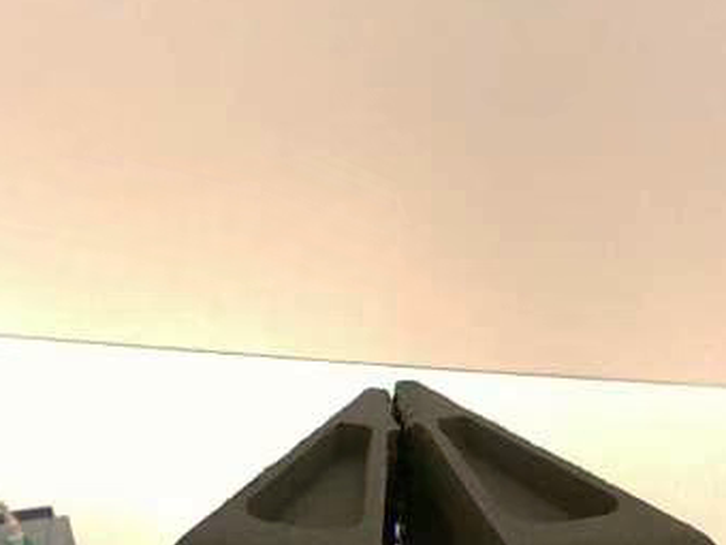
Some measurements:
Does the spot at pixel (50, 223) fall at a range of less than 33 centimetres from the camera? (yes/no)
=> no
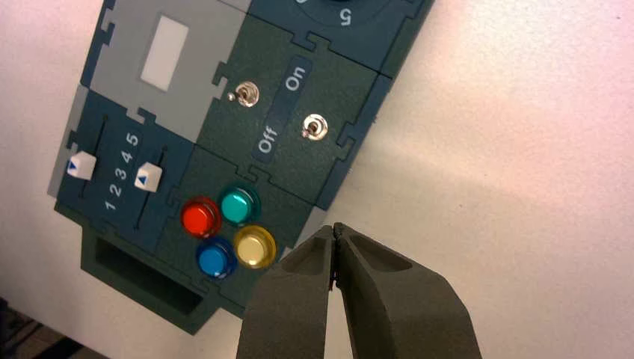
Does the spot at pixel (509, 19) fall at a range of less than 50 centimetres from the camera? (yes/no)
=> yes
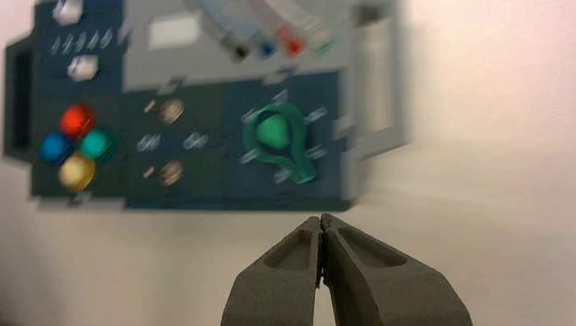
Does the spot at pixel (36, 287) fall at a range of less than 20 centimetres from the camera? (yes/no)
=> no
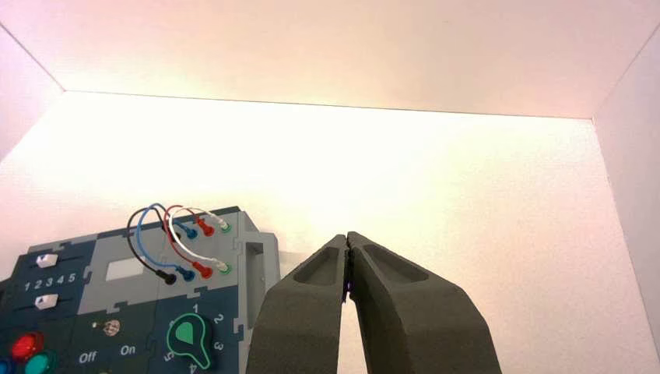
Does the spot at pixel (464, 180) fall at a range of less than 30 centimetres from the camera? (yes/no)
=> no
